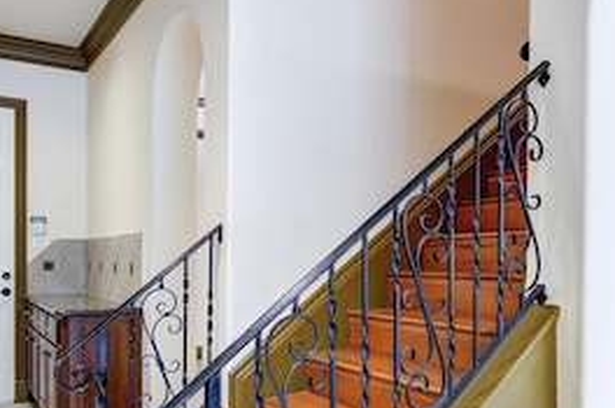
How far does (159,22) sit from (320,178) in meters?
1.47

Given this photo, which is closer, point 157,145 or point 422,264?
point 422,264

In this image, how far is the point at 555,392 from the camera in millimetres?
1874

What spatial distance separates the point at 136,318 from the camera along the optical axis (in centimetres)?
350

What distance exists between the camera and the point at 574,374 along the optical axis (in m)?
1.84

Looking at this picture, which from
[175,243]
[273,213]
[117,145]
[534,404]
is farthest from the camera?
[117,145]

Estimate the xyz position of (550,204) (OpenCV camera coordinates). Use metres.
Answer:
(0.79, 0.01, 1.97)

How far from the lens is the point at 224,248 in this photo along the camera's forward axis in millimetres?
2796

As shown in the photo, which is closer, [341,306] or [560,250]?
[560,250]

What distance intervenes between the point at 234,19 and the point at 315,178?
790 millimetres

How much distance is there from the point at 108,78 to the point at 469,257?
323 cm

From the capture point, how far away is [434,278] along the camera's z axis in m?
2.91

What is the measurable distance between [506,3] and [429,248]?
1598mm

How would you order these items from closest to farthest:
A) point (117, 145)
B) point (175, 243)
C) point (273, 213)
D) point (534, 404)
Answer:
point (534, 404), point (273, 213), point (175, 243), point (117, 145)

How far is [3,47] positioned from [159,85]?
2.08m

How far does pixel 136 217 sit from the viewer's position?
423 cm

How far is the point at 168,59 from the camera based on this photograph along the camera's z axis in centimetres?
390

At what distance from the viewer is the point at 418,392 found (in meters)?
2.17

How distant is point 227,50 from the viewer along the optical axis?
2858 millimetres

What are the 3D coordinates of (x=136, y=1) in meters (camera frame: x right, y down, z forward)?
(-1.06, -1.25, 4.15)

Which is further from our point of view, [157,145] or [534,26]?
[157,145]

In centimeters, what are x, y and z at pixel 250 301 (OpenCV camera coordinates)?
(-25, 45, 282)

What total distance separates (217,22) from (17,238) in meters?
3.17
